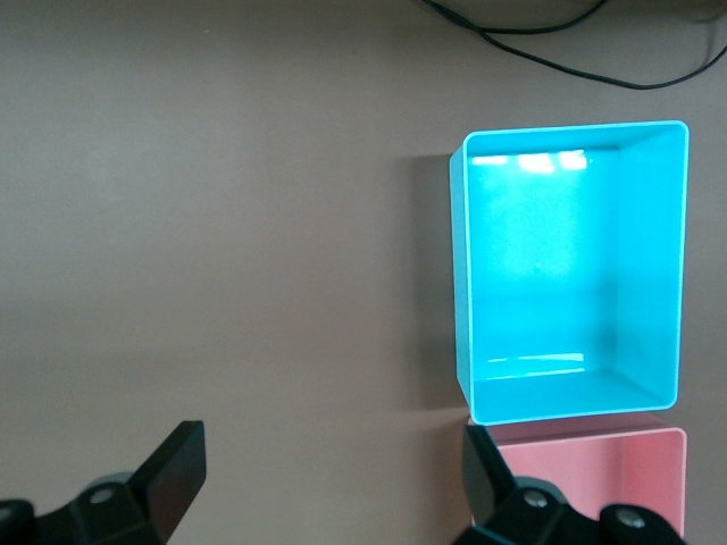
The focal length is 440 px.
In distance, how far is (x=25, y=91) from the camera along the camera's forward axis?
50.4 cm

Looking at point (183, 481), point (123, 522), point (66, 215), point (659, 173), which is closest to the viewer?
point (123, 522)

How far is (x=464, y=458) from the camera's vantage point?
146 mm

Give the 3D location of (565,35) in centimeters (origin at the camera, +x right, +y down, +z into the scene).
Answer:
(24.0, -28.8, 52.6)

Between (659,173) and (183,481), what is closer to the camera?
(183,481)

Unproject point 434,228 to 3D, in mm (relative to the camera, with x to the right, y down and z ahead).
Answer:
(86, -57, 553)

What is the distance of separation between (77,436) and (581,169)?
2.413 ft

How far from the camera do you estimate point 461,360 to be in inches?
21.20

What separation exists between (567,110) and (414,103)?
191 mm

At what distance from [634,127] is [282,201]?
0.40 m

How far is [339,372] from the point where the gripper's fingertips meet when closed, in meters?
0.42

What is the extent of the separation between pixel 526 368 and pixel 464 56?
1.332 ft

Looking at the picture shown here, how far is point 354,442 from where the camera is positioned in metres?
0.59

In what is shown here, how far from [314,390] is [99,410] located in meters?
0.28

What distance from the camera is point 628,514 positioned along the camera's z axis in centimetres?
9.6

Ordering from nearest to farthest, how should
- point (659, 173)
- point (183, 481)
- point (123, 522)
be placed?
point (123, 522) → point (183, 481) → point (659, 173)

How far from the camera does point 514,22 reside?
520mm

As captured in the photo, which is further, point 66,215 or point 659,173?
point 66,215

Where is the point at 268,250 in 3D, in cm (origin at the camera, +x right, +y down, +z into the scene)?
(-12.1, -3.0, 54.6)

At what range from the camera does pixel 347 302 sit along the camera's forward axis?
1.842ft

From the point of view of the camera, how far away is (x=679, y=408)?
0.61 meters

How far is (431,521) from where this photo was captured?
61.6 cm

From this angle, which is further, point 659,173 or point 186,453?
point 659,173

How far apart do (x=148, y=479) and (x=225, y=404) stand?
49.1 centimetres

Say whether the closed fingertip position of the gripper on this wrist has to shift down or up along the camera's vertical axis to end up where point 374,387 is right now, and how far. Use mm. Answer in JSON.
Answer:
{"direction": "down", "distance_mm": 90}

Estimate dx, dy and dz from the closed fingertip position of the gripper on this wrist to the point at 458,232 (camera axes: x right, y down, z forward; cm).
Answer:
(11.8, -10.9, 34.8)

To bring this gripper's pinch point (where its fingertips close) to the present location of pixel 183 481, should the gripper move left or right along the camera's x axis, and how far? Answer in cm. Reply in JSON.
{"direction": "left", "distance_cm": 4.5}
